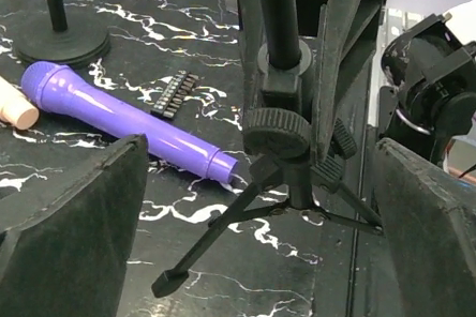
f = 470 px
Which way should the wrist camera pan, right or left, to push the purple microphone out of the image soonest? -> Right.
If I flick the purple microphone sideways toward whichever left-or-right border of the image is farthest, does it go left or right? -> Right.
